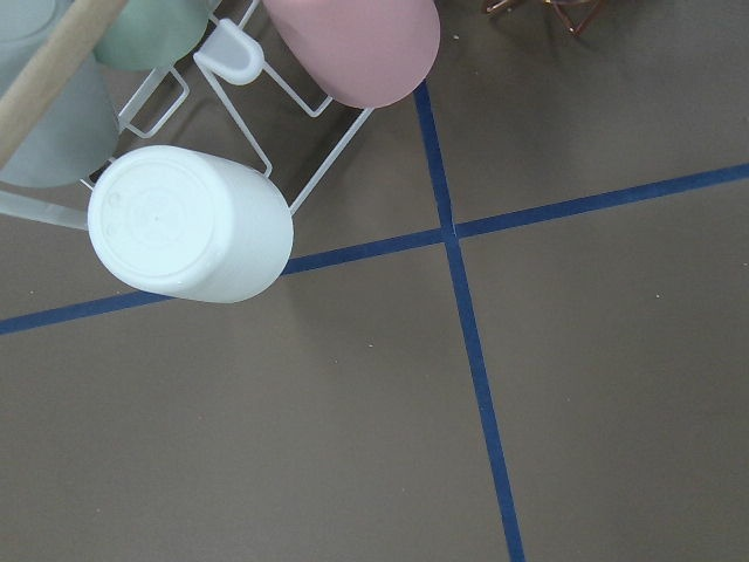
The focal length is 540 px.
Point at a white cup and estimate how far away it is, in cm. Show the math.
Pixel: (191, 225)
Opposite edges: (176, 297), (204, 154)
Apparent span = √((204 - 176)² + (297 - 154)²) = 146 px
Physical span ≈ 5.7 cm
Depth = focal length × physical span / apparent span = 540 × 5.7 / 146 = 21.1 cm
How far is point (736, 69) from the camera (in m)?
0.35
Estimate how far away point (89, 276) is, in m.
0.37
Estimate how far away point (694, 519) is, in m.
0.36
